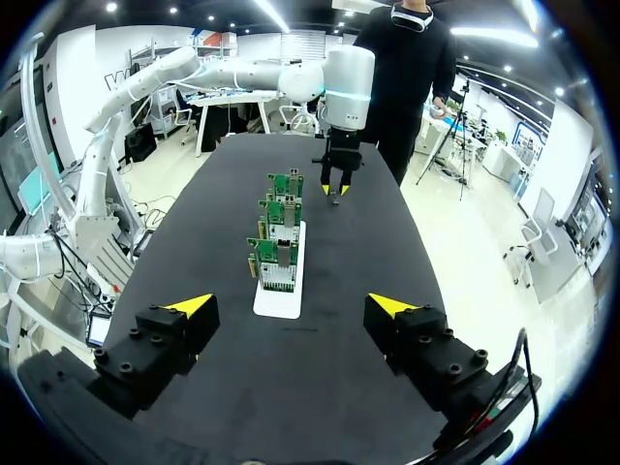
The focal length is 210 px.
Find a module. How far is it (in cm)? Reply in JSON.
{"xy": [272, 261], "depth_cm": 26.4}
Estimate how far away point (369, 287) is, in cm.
36.0
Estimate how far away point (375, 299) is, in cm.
10.0
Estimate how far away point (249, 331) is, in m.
0.298
